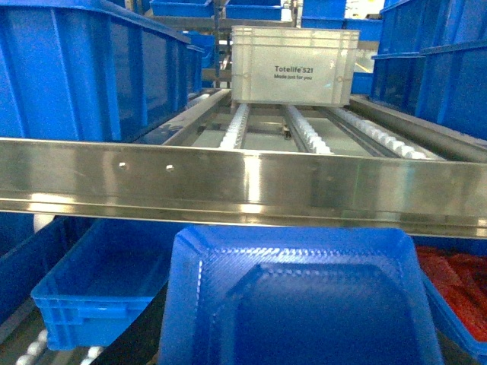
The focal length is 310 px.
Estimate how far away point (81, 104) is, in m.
0.35
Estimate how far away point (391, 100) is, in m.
1.00
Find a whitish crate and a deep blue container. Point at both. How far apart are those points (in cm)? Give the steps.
Whitish crate: pixel (283, 65), depth ≈ 93.0 cm
Deep blue container: pixel (266, 296), depth ≈ 7.0 cm
Difference in the image plane ≈ 41.7 cm
Depth difference = 93.0 - 7.0 = 86.0 cm
Straight-line distance = √(difference in the image plane² + depth difference²) = √(41.7² + 86.0²) = 95.6 cm
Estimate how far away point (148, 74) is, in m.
0.49
